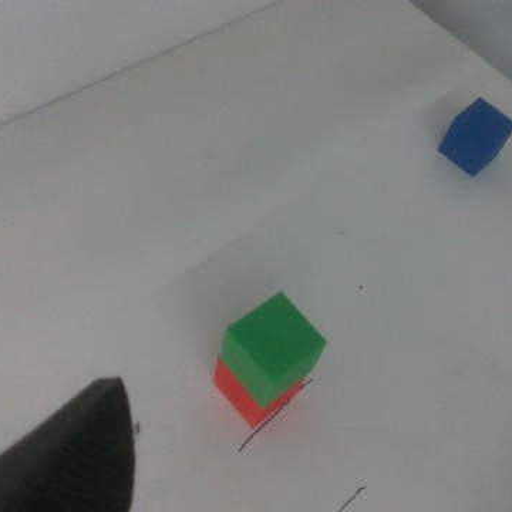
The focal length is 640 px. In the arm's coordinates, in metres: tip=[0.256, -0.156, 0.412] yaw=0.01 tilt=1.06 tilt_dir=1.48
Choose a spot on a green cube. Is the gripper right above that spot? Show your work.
Green cube: at (273, 346)
Going straight down, the gripper lands: below the picture
Offset right in the picture ≈ 0.014 m
Offset up in the picture ≈ 0.172 m
Picture right, in the arm's axes = (cos(yaw), sin(yaw)) = (cos(0.01), sin(0.01)) = (1.000, 0.010)
Picture up, in the arm's axes = (-sin(yaw), cos(yaw)) = (-0.010, 1.000)
Move = offset right × picture right + offset up × picture up = 0.014 × (1.000, 0.010) + 0.172 × (-0.010, 1.000) = (0.012, 0.172) m
New position = tip + move = (0.256, -0.156) + (0.012, 0.172) = (0.268, 0.016) m
Length of the move = √(0.012² + 0.172²) = 0.172 m
Lined up (within 0.02 m)? 0.172 ≥ 0.02, so no
